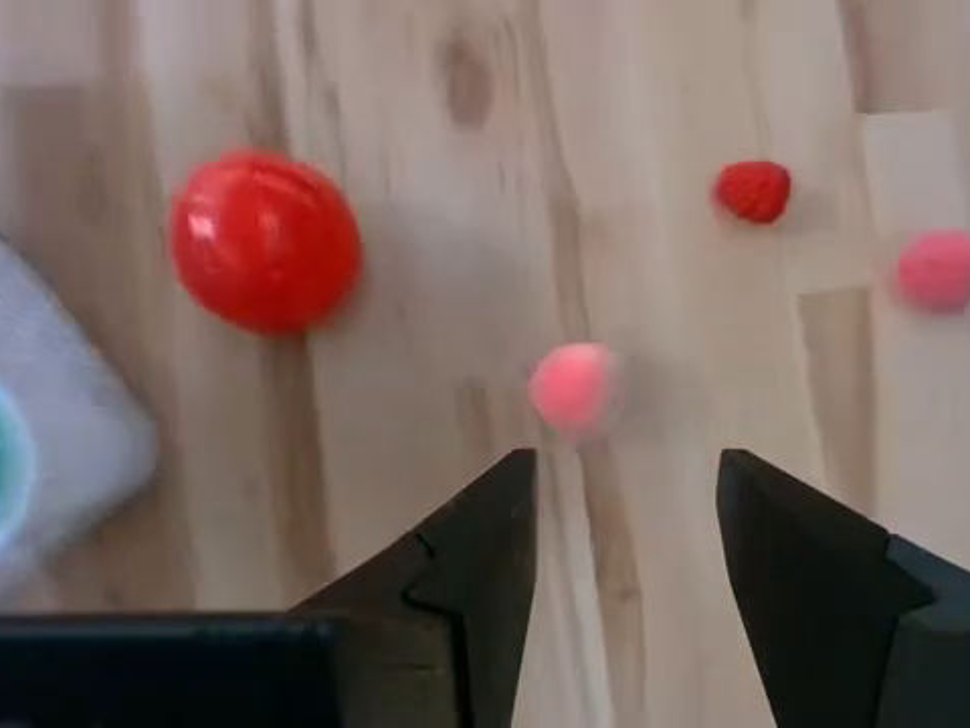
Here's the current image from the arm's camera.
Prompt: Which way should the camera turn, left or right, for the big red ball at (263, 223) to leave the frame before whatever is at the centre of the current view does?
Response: right

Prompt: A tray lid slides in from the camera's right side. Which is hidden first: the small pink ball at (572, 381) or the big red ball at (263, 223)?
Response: the small pink ball

